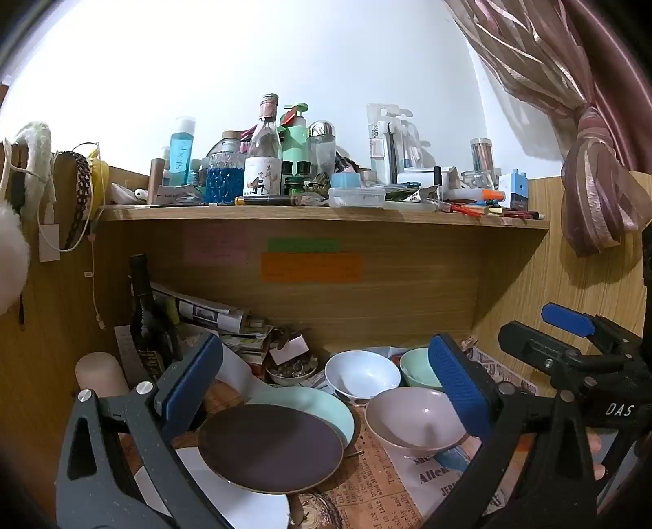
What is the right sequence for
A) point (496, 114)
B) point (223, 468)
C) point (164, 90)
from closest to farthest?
point (223, 468) < point (164, 90) < point (496, 114)

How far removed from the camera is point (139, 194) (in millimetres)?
288

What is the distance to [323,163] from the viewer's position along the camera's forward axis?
1.240 feet

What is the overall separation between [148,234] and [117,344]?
0.828 feet

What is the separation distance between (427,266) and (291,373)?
0.367m

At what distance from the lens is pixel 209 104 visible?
1.448ft

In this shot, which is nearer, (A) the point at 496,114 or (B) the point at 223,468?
(B) the point at 223,468

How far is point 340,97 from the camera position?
0.471 metres

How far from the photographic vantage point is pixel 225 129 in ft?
1.500

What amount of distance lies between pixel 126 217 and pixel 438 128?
0.657 metres

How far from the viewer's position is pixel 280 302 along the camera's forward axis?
1.700ft

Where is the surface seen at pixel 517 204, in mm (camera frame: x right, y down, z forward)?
(366, -114, 364)

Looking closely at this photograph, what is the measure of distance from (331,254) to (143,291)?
35.6cm

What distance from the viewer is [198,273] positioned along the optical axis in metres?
0.491

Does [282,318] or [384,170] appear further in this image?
[282,318]

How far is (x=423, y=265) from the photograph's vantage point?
53.0cm

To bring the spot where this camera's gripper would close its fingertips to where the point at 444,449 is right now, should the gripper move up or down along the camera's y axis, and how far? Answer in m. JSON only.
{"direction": "down", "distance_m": 0.205}

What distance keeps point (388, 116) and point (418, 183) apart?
20.9cm

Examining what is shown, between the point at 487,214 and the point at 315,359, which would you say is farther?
the point at 315,359

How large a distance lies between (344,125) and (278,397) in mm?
565

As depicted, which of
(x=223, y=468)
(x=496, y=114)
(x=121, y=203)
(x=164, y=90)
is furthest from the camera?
(x=496, y=114)

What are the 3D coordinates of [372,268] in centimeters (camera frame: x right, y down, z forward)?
(9.8, 1.0, 52.2)

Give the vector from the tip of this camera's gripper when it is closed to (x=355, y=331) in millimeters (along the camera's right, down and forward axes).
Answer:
(67, 116, 412)

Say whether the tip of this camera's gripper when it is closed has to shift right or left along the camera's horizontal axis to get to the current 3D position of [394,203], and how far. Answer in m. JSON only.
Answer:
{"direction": "right", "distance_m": 0.083}

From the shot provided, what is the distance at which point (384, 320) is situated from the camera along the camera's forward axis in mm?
545

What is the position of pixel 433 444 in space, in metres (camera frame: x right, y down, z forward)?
(0.161, 0.270, 0.274)

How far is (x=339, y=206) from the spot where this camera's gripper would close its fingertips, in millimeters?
174
